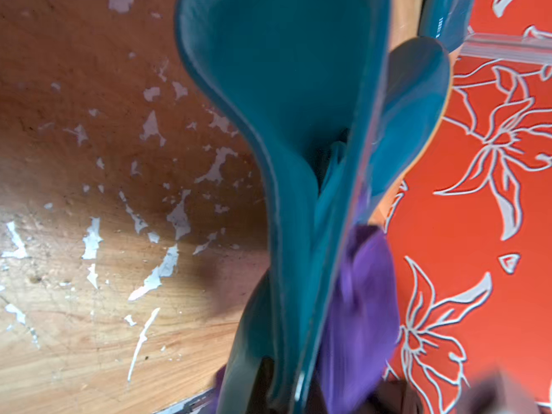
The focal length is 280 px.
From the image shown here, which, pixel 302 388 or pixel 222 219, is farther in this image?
pixel 222 219

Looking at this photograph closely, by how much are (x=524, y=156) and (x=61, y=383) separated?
825 mm

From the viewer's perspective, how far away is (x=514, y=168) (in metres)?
0.609

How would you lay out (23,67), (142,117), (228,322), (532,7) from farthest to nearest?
(532,7), (228,322), (142,117), (23,67)

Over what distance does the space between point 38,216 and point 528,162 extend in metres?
0.813

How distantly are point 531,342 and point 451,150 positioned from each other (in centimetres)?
41.2

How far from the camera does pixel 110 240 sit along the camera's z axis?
0.148 metres

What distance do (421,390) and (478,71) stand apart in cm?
72.2

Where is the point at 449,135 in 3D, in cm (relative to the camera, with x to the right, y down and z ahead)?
(42.9, -16.5, 68.8)

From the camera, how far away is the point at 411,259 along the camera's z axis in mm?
669

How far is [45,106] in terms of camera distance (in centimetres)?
11.0

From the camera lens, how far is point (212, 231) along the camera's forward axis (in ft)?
0.672

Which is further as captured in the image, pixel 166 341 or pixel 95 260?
pixel 166 341

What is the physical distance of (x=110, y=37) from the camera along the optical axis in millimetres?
119

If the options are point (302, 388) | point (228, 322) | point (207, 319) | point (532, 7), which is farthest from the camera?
point (532, 7)

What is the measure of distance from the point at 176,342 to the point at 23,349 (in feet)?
0.323

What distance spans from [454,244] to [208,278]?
2.037 ft

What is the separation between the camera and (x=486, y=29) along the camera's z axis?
0.655 metres

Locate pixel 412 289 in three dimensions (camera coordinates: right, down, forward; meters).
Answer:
(0.324, 0.184, 0.656)

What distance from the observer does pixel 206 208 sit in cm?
19.3

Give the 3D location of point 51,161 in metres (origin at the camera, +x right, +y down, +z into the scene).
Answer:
(-0.091, -0.017, 0.118)

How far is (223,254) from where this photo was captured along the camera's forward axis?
0.732 feet

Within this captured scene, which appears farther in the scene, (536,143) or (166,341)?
(536,143)
